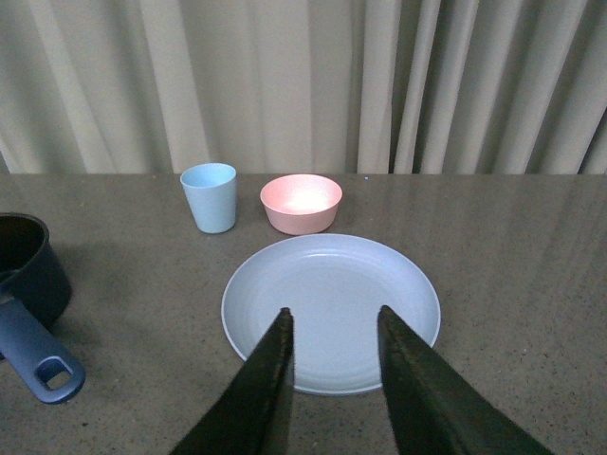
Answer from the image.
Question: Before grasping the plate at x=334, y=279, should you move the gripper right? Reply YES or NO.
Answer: YES

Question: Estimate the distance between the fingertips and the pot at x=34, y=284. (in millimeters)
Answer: 392mm

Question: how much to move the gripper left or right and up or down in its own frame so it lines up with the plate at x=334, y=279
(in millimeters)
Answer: 27mm right / 202mm down

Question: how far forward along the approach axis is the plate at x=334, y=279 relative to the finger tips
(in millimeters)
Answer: 283mm

